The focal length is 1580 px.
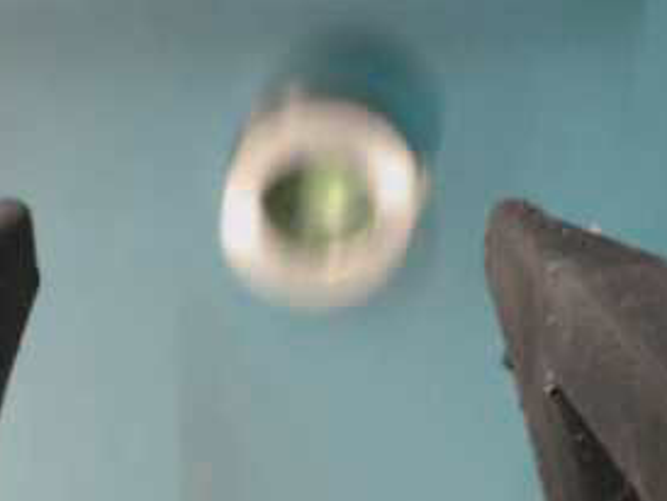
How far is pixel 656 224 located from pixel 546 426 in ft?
0.28

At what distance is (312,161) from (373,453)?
0.152ft

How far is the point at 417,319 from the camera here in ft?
0.72

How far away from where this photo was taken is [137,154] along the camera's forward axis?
0.21 meters

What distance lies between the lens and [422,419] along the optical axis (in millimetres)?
227

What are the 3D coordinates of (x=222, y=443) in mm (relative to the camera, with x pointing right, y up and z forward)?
(-16, -28, 228)

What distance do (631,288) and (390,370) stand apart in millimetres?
103

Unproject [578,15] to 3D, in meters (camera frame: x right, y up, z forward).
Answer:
(0.031, 0.030, 0.203)

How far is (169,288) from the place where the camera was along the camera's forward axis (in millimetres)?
217

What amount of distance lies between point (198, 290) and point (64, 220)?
21 millimetres

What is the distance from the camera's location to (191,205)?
0.21m

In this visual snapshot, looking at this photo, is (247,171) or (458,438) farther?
(458,438)

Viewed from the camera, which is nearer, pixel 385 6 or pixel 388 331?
pixel 385 6

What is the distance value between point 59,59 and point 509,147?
6.0 centimetres

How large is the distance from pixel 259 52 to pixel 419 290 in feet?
0.13

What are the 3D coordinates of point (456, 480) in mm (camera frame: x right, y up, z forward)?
(18, -33, 232)

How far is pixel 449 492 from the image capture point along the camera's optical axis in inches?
9.16

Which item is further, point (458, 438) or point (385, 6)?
point (458, 438)

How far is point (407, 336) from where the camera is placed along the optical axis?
22.2 cm

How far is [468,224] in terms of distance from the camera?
0.705 feet

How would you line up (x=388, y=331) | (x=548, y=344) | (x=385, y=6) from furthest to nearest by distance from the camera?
(x=388, y=331) → (x=385, y=6) → (x=548, y=344)

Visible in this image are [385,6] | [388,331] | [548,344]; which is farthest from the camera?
[388,331]

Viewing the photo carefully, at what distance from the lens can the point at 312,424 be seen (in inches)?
8.94
